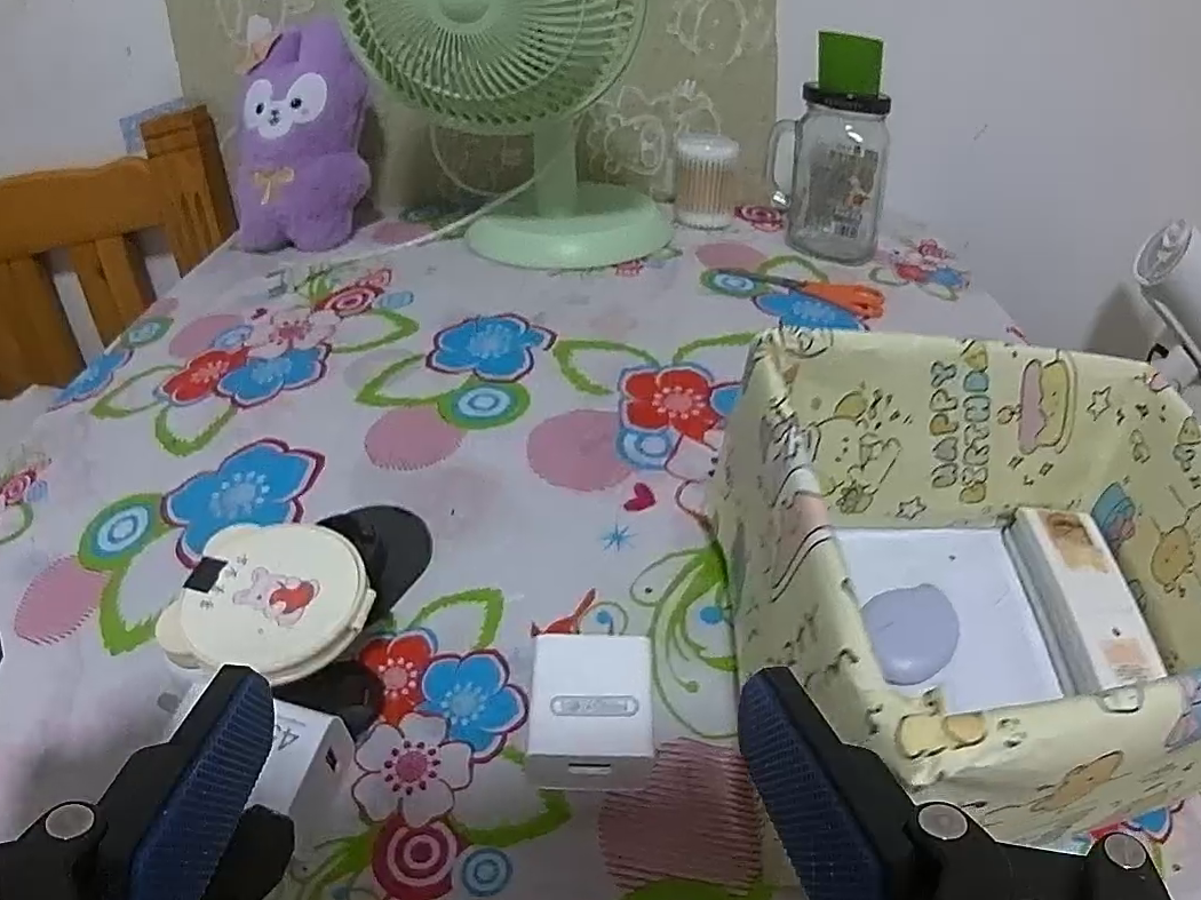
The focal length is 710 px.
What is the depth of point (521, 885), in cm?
18.7
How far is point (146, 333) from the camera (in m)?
0.506
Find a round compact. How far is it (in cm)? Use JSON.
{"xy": [277, 602], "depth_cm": 24.1}
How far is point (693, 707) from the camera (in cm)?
22.9
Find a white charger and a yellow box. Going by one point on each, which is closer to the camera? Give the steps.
White charger: at (588, 731), depth ≈ 20.0 cm
Yellow box: at (849, 425), depth ≈ 23.5 cm
Depths: 20.0 < 23.5
Closer to the camera: white charger
